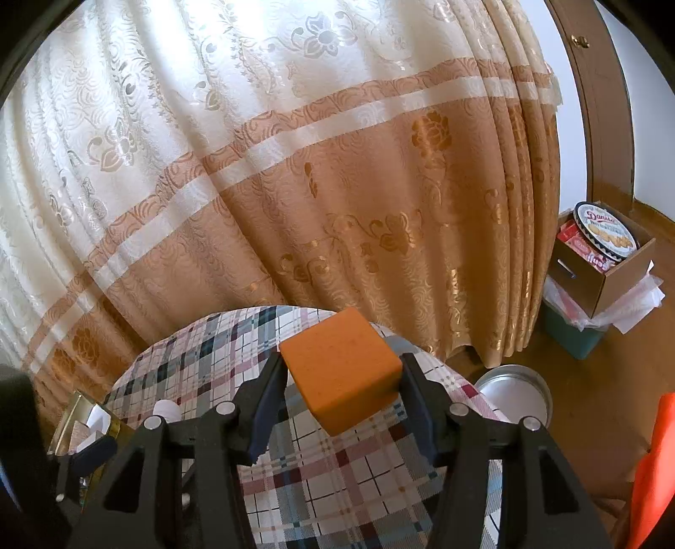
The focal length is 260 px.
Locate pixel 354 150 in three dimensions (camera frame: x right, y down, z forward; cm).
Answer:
(2.0, -20.8, 34.2)

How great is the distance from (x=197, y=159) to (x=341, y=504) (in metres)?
0.33

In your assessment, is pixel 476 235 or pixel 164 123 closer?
pixel 164 123

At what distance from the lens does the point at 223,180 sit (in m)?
0.32

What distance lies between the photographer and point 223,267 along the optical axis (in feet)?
0.98

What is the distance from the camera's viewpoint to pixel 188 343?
0.905ft

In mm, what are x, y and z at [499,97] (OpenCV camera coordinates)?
(243, -295, 255)

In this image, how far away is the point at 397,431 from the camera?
125 millimetres

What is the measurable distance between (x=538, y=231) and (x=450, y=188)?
0.702 ft

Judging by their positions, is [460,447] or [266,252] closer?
[460,447]

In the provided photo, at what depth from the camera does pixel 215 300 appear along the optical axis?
0.34 meters

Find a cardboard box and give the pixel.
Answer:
(612, 274)

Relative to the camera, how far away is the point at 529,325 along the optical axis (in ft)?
1.90

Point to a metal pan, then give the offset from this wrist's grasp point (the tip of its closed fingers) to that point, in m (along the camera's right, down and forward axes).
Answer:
(511, 392), offset (0.486, 0.251, 0.448)

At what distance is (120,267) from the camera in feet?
0.92

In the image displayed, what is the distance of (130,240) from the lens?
25.8cm

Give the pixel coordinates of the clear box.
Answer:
(85,417)

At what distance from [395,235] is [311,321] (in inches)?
10.63

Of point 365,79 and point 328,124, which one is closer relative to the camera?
point 365,79

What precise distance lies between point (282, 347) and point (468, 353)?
2.437 ft

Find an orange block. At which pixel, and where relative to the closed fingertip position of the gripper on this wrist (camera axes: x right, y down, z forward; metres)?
(341, 371), offset (-0.001, -0.006, -0.034)
